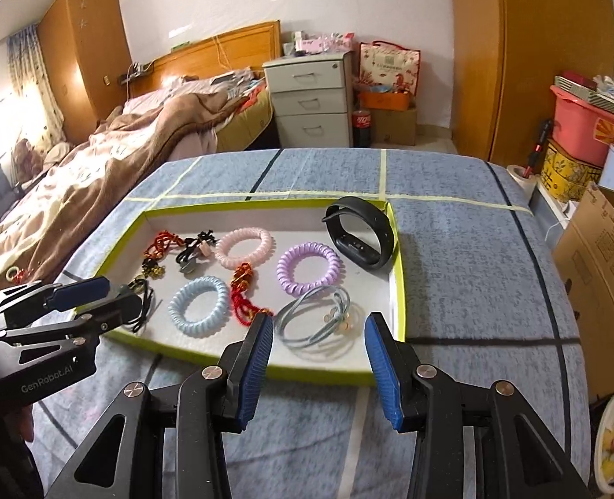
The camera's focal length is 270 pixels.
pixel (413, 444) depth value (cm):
12
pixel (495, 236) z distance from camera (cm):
22
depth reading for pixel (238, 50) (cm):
137
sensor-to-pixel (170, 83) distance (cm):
155
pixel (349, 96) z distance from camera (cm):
122
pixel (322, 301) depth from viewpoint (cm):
20
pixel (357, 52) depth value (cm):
125
